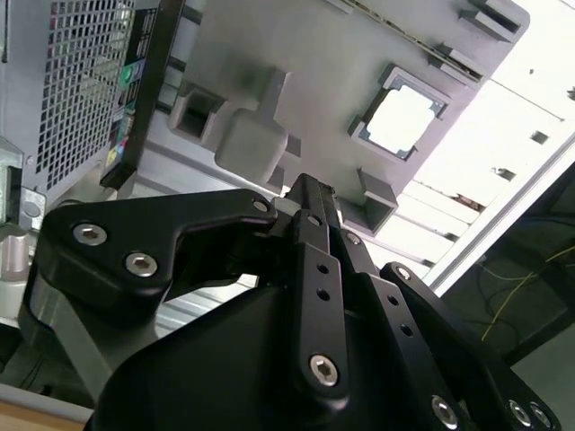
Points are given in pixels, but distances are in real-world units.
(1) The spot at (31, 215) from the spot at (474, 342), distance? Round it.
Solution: 8in
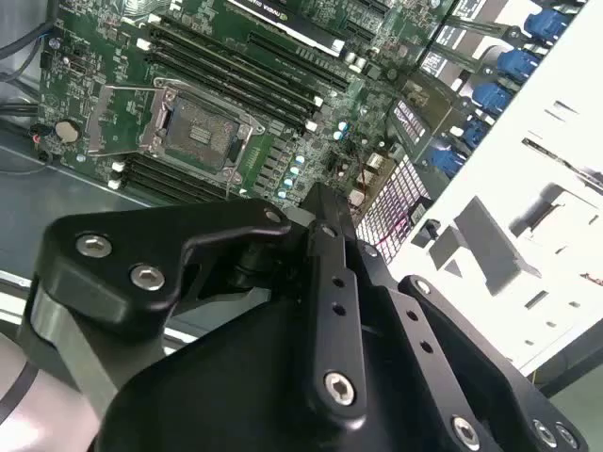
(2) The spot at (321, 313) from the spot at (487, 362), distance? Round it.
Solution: 2in
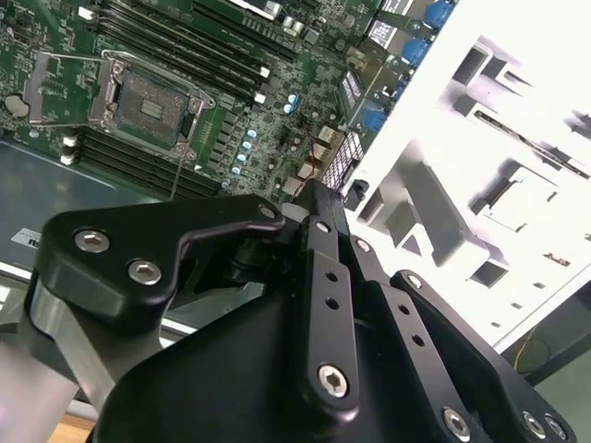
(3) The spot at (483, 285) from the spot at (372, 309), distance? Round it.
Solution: 14in
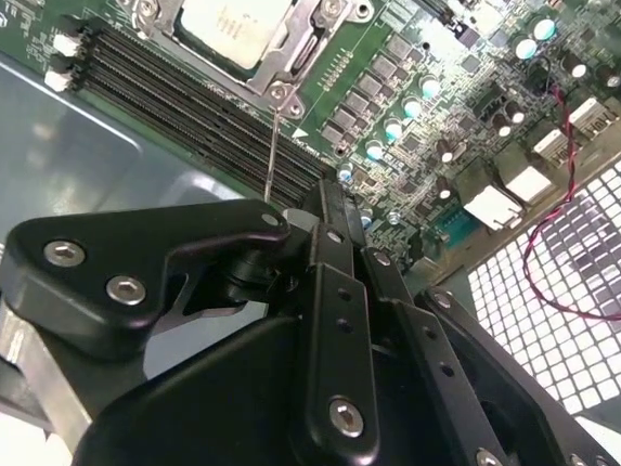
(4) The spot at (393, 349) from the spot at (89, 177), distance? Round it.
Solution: 7in
